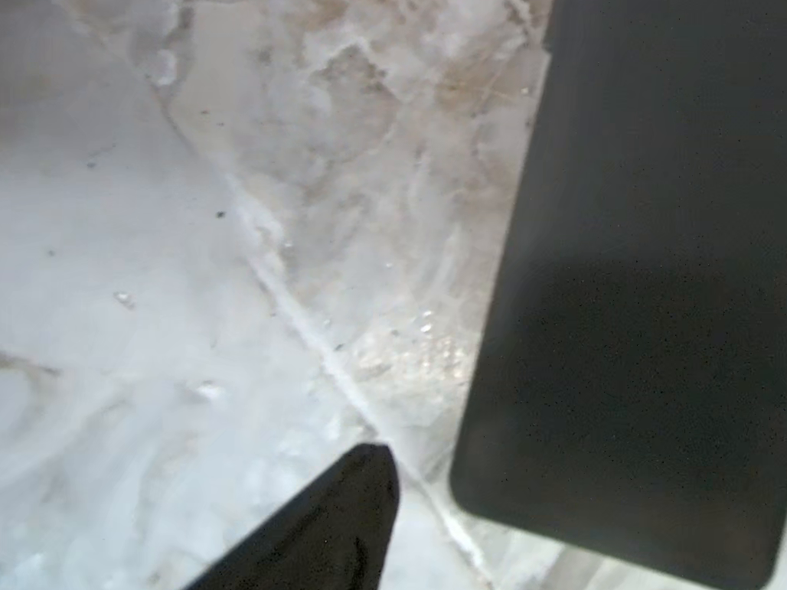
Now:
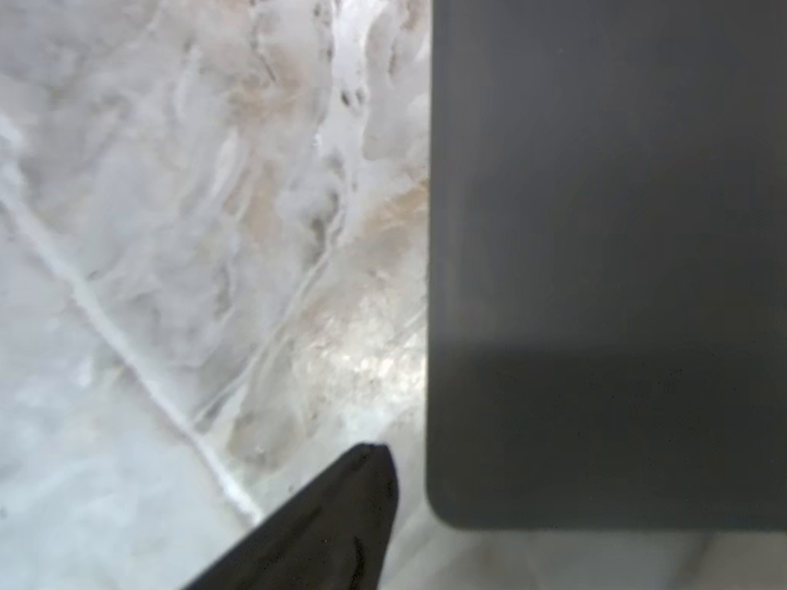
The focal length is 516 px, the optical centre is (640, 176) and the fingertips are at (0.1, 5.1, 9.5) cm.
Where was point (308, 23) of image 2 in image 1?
[520, 133]
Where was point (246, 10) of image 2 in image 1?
[468, 122]
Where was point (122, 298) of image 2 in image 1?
[364, 366]
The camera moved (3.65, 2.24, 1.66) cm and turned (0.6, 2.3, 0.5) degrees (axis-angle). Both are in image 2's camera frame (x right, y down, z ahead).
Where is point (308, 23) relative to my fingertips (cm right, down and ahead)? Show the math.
Match in image 1: (520, 133)
Lens distortion: small
Corrected for the turn = (520, 133) rotated by (-0.6, -2.3, -0.5) degrees = (498, 139)
Parallax in x = 498 - 308 = 190 px
Pixels from centre = 498 - 640 = -142 px
Depth = (focal length * move right - pixels from centre * move ahead) / parallax = (516 * 3.65 - (-142) * 1.66) / 190 = (1883.4 - (-235.72)) / 190 = 2119.12 / 190 = 11.2 cm
Right of the camera: about -7.2 cm
Down from the camera: about -3.1 cm
Offset = (right, down, depth) - fingertips = (-7.2, -3.1, 11.2) - (0.1, 5.1, 9.5) = (-7.3, -8.2, 1.7) cm
Between the fingers? no
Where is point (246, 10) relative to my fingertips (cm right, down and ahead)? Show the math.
Match in image 1: (468, 122)
Lens distortion: small
Corrected for the turn = (468, 122) rotated by (-0.6, -2.3, -0.5) degrees = (444, 128)
Parallax in x = 444 - 246 = 198 px
Pixels from centre = 444 - 640 = -196 px
Depth = (focal length * move right - pixels from centre * move ahead) / parallax = (516 * 3.65 - (-196) * 1.66) / 198 = (1883.4 - (-325.36)) / 198 = 2208.76 / 198 = 11.2 cm
Right of the camera: about -8.6 cm
Down from the camera: about -3.3 cm
Offset = (right, down, depth) - fingertips = (-8.6, -3.3, 11.2) - (0.1, 5.1, 9.5) = (-8.7, -8.4, 1.7) cm
Between the fingers? no
